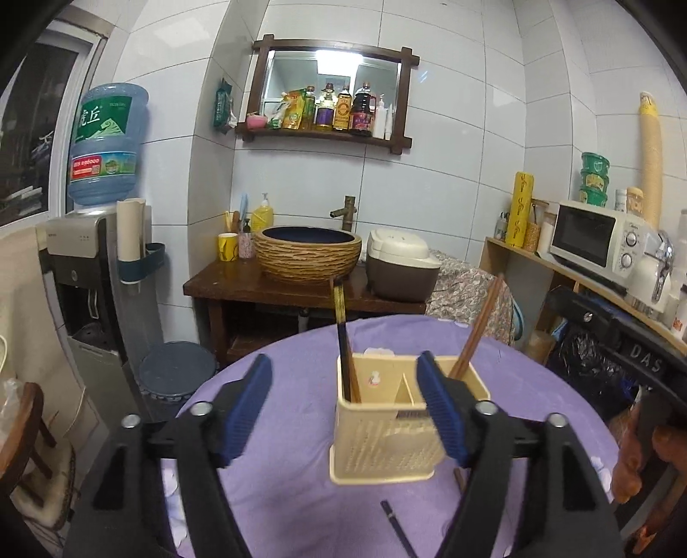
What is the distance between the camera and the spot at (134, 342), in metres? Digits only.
0.654
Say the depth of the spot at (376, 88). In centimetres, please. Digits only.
94.3
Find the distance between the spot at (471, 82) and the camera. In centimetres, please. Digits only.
91.6
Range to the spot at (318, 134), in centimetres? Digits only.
93.8
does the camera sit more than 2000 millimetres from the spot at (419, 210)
no
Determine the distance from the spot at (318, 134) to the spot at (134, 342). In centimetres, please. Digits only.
103.9
